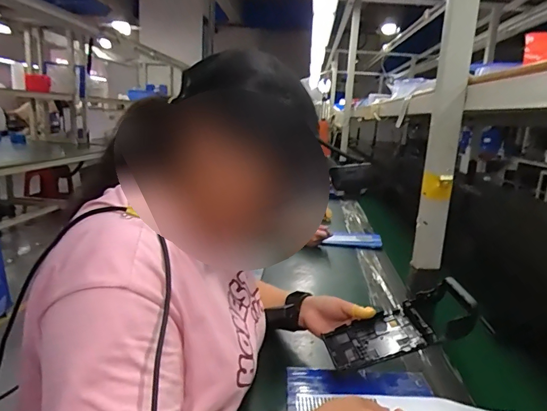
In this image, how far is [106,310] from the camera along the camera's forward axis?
355 mm

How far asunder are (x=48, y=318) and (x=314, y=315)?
401mm

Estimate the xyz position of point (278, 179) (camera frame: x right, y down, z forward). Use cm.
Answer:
(0.7, -3.8, 59.2)

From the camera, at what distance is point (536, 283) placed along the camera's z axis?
1.915 metres

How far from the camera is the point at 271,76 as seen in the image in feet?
1.599

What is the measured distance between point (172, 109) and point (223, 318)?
25.5 centimetres

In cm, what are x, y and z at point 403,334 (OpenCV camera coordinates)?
(19.5, 19.3, 61.1)

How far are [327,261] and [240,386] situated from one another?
0.753m

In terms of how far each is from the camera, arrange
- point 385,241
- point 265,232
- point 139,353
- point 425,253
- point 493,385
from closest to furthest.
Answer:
point 139,353 < point 265,232 < point 425,253 < point 493,385 < point 385,241

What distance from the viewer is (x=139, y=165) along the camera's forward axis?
52.1 centimetres

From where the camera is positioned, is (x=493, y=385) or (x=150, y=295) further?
(x=493, y=385)

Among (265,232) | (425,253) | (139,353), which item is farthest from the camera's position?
(425,253)

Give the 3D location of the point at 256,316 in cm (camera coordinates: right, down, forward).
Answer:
(-2.6, 16.7, 61.3)

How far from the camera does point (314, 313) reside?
657 millimetres

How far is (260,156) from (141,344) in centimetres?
28.1

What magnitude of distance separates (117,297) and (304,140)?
0.315 meters

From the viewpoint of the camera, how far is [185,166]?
0.521 meters

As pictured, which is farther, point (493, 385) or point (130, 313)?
point (493, 385)

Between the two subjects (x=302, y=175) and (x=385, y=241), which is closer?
(x=302, y=175)

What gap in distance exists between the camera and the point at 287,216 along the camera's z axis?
2.183ft

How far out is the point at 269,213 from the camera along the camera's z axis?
0.640m

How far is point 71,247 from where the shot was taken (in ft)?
1.299

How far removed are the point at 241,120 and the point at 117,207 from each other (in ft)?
0.569
